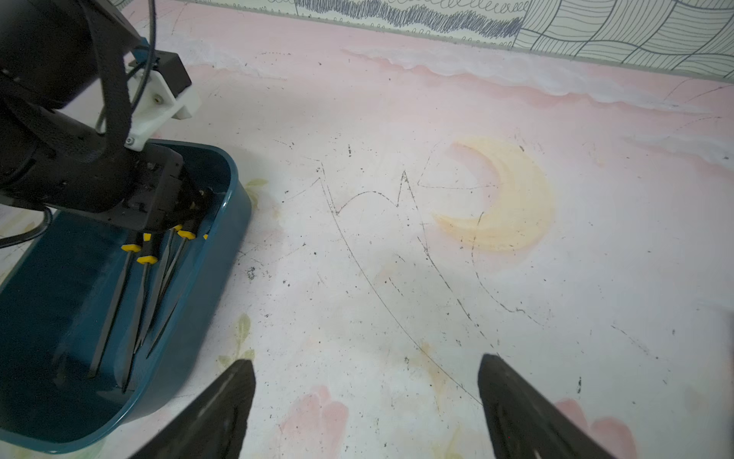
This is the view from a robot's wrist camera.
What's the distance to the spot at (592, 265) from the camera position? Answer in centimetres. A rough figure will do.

27

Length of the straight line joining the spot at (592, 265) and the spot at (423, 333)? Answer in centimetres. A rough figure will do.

19

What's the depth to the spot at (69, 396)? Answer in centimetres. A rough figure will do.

23

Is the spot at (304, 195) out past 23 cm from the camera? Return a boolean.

true

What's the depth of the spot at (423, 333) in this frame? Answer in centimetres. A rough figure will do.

25

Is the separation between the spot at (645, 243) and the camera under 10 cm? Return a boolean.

false

